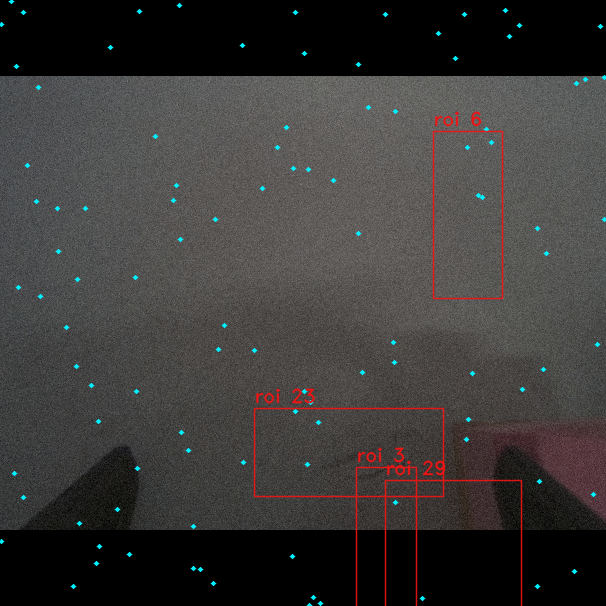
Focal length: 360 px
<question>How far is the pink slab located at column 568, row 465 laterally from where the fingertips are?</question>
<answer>right by 7.0 cm</answer>
